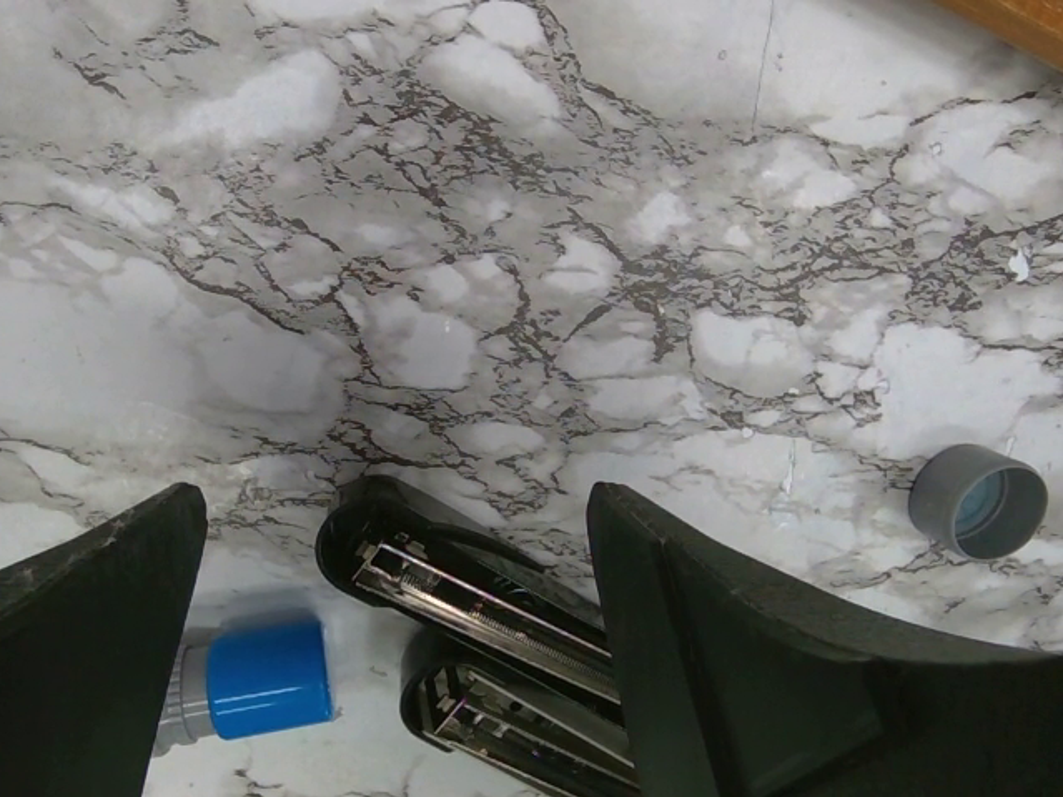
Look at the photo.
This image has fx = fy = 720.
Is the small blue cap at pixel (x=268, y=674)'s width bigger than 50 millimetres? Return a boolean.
False
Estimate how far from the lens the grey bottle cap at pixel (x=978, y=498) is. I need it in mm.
About 226 millimetres.
